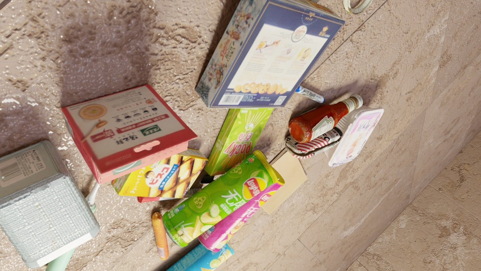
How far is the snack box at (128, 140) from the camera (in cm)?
40.9
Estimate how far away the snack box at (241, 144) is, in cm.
63.8
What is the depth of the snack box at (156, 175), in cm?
55.6
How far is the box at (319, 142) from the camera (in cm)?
79.3
